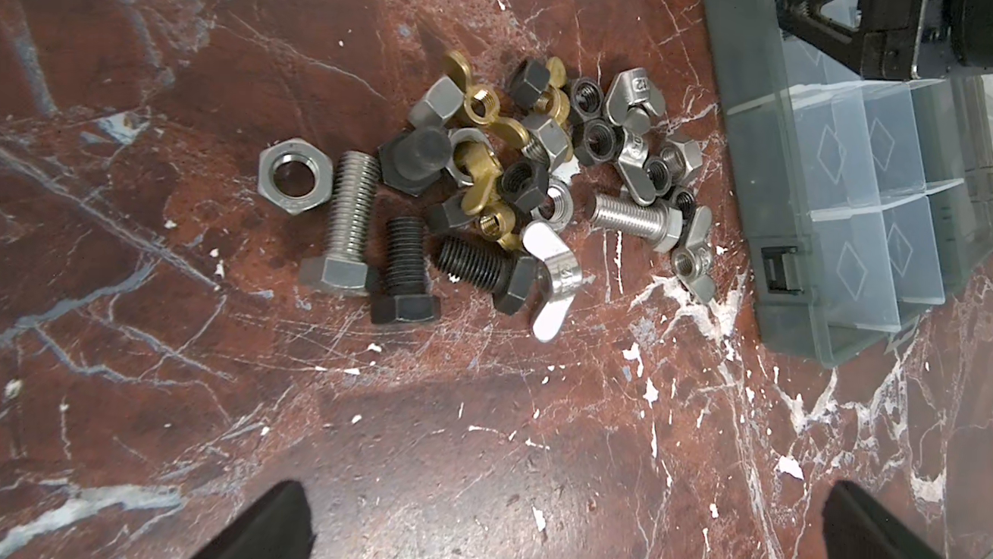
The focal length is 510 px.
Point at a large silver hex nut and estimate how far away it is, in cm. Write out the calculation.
Location: (288, 153)
Endpoints: (295, 138), (295, 214)
Size in the image = 214 - 138 = 76 px
Real size ≈ 2.6 cm
Distance = focal length · real size / size in the image = 510 · 2.6 / 76 = 17.4 cm
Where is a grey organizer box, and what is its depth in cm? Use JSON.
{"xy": [859, 162], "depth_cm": 32.2}
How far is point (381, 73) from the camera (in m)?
0.215
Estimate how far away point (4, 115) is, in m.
0.153
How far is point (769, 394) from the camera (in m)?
0.331
